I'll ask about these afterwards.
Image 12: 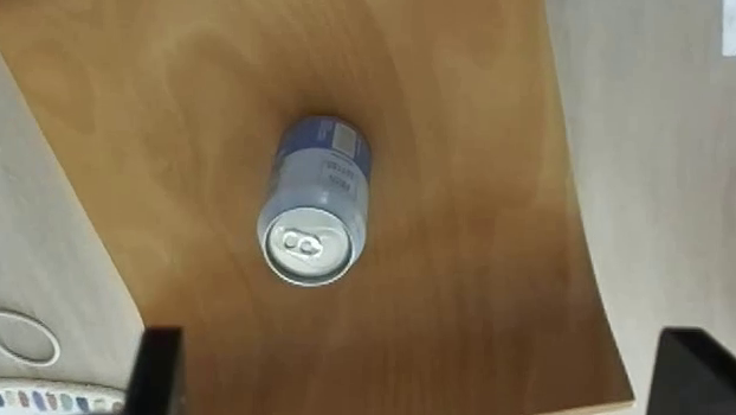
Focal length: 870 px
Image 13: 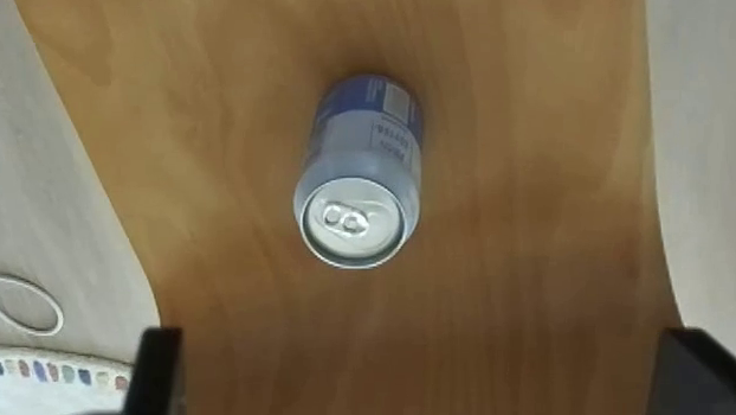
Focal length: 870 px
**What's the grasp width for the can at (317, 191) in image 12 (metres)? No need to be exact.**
0.07

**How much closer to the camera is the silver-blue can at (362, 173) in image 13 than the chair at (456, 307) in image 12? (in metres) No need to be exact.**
0.21

